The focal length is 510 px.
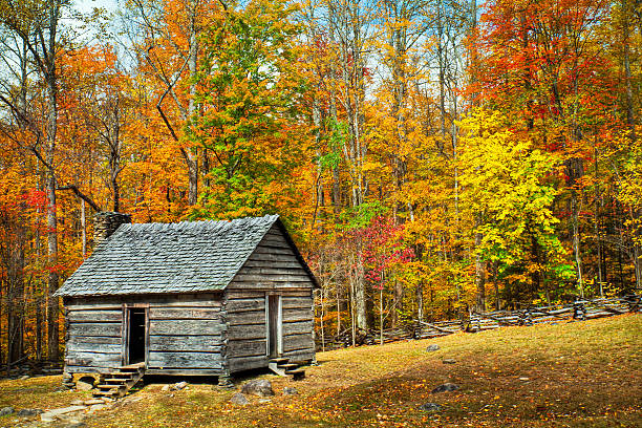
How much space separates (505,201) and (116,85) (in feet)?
69.9

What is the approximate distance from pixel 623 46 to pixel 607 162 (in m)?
7.13

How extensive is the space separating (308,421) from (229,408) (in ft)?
8.20

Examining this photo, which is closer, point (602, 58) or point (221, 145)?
point (221, 145)

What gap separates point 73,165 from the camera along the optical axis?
28.7 m

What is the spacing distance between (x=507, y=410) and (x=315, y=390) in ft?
17.8

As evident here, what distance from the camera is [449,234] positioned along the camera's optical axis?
29.8m

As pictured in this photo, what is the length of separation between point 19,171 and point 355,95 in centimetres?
2018

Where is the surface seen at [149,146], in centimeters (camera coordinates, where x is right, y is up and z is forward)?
(-1027, 405, 3028)

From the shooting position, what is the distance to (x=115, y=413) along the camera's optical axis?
12.3 m

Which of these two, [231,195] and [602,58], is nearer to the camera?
[231,195]

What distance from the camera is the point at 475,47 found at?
95.6 feet

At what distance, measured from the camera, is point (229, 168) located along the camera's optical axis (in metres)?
24.1

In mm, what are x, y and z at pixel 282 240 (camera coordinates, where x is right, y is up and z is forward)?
(-1348, -942, 17797)

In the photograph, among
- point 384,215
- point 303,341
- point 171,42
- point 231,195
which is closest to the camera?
point 303,341

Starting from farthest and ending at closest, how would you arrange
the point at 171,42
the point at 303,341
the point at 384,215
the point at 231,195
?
1. the point at 384,215
2. the point at 171,42
3. the point at 231,195
4. the point at 303,341

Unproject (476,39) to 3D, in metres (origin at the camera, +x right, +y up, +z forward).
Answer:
(8.92, 10.00, 28.95)

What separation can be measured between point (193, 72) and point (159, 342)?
52.5 ft

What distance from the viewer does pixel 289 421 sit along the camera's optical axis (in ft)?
35.6

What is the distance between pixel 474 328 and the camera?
25.0 metres

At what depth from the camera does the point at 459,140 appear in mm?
28500

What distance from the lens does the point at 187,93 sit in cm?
2845

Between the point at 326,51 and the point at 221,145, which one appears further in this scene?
the point at 326,51
